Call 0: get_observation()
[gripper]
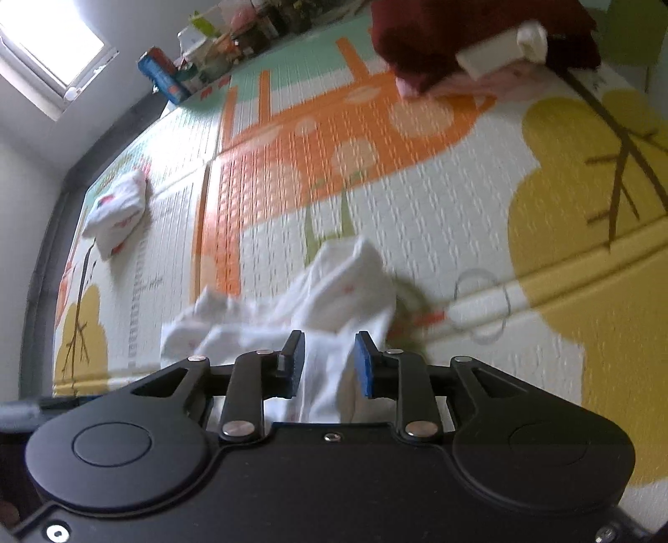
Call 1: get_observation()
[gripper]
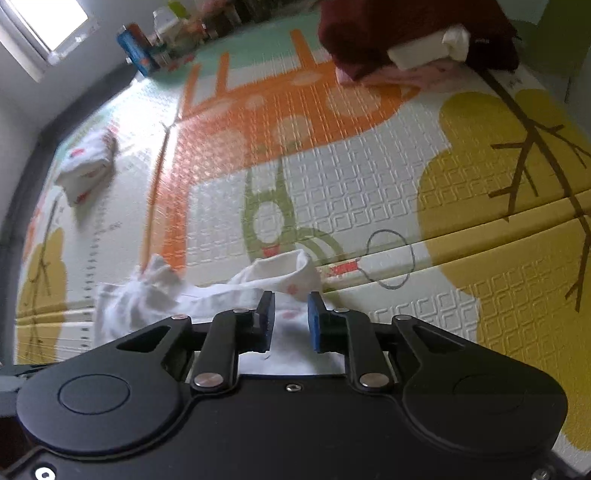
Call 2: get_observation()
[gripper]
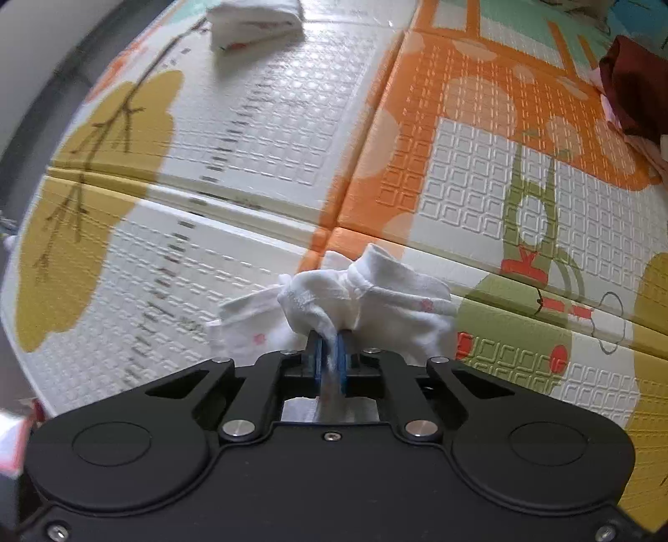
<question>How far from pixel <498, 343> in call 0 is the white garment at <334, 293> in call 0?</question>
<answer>0.121 m.</answer>
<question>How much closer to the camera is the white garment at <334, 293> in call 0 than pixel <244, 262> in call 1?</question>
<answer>0.049 m.</answer>
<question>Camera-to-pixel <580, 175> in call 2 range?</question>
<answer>0.219 m.</answer>
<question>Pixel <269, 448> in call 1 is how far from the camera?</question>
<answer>0.038 m.</answer>
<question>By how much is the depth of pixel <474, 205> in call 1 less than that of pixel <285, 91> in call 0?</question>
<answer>0.207 m.</answer>
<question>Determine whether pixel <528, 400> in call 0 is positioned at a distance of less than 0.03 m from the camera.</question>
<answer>No.</answer>
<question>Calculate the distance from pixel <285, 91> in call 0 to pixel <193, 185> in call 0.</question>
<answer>0.201 m.</answer>
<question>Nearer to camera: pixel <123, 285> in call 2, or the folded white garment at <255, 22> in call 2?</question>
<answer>Pixel <123, 285> in call 2.</answer>
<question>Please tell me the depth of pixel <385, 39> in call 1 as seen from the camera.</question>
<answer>0.257 m.</answer>
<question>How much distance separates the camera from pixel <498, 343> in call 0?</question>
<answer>0.186 m.</answer>
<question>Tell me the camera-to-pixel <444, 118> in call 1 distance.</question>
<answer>0.263 m.</answer>
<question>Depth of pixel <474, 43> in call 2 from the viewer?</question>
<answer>0.285 m.</answer>
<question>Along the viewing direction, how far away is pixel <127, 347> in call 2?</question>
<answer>0.231 m.</answer>
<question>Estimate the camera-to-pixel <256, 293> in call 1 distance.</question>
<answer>0.181 m.</answer>
